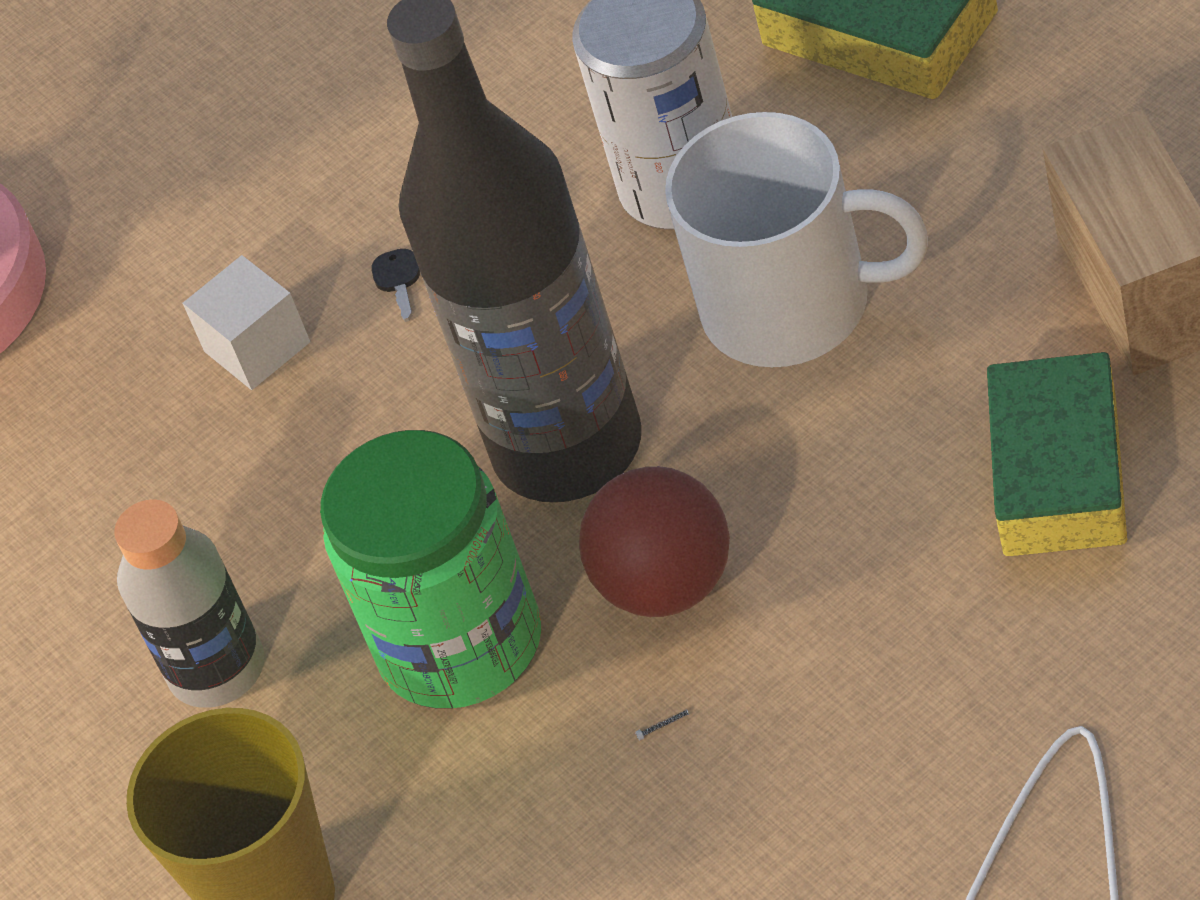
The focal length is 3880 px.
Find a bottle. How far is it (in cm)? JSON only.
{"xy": [509, 275], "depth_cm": 173.6}
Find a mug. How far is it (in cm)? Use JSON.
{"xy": [790, 271], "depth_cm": 183.7}
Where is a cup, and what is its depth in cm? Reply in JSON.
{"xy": [229, 807], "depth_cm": 175.1}
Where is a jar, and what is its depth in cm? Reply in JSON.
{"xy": [430, 569], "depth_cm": 172.2}
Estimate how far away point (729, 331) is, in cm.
188.1
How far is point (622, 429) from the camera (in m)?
1.85
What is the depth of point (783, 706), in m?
1.77
